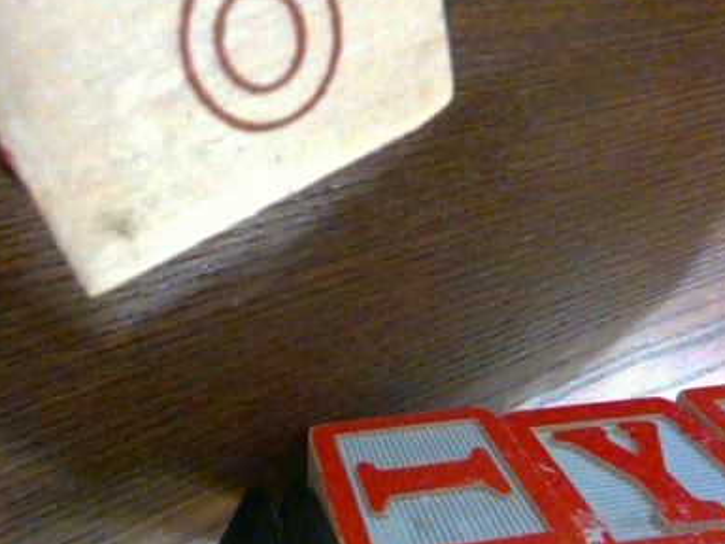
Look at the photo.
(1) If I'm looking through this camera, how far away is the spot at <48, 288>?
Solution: 0.064 m.
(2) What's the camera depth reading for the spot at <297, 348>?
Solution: 0.087 m.
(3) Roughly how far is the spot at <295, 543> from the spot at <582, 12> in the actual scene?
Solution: 0.085 m.
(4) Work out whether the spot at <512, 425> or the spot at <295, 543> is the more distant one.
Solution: The spot at <512, 425>.
